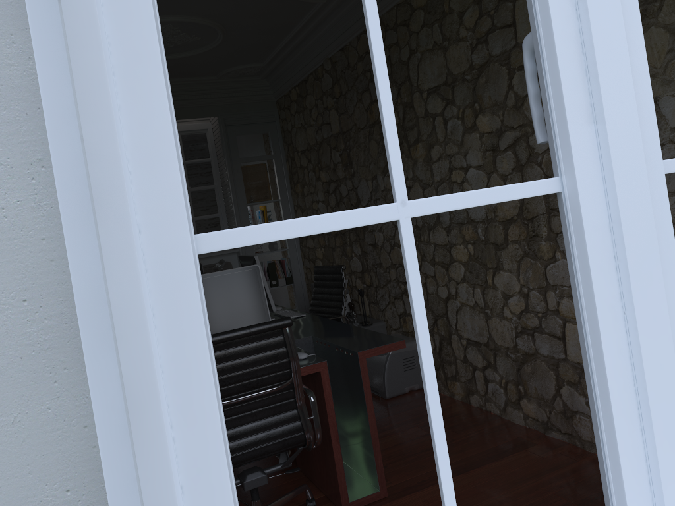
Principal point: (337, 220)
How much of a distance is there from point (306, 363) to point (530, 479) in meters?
1.22

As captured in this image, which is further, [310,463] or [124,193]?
[310,463]

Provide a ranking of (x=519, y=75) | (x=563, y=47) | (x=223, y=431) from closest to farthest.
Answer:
(x=223, y=431)
(x=563, y=47)
(x=519, y=75)

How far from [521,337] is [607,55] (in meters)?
2.75

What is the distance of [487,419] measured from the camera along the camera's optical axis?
3639 millimetres

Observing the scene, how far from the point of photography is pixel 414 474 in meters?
3.06

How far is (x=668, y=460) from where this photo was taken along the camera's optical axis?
2.83ft

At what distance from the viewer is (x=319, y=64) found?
534cm

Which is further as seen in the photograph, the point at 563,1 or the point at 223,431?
the point at 563,1

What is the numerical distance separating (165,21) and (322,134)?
1854 mm

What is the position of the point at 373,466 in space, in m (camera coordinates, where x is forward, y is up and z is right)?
(2.87, -1.21, 0.18)

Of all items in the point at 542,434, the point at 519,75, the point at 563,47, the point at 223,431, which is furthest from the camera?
the point at 542,434

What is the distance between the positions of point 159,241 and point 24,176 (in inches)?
7.8

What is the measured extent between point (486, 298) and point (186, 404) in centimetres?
318

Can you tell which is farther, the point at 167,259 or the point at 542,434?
the point at 542,434

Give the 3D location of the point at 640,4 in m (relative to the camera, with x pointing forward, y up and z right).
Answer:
(2.38, 0.88, 1.23)

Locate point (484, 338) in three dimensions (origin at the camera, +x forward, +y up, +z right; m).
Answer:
(3.69, -0.75, 0.93)

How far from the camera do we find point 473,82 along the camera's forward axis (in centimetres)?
341

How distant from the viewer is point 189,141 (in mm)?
6540

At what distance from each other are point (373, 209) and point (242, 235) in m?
0.17

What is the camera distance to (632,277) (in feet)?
2.80

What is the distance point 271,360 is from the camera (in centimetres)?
241

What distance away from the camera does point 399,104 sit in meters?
4.20
